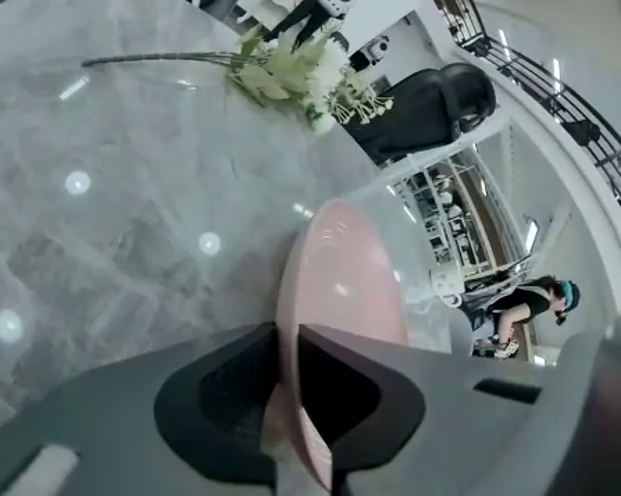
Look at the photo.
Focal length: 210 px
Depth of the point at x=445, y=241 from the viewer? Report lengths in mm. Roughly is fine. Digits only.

3426

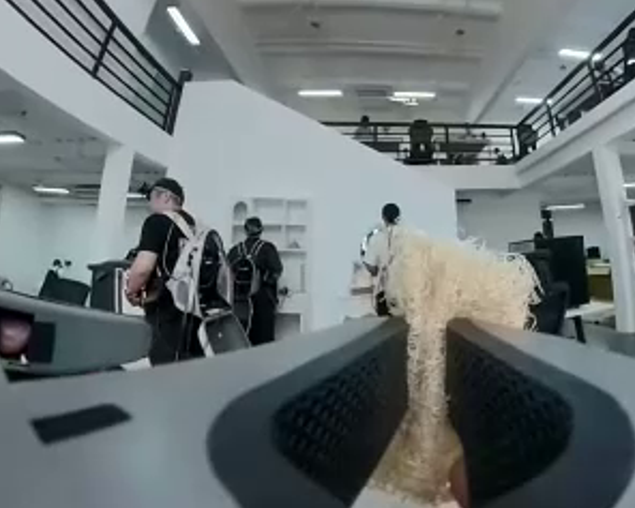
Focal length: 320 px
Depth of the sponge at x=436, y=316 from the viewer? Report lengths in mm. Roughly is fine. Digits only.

108

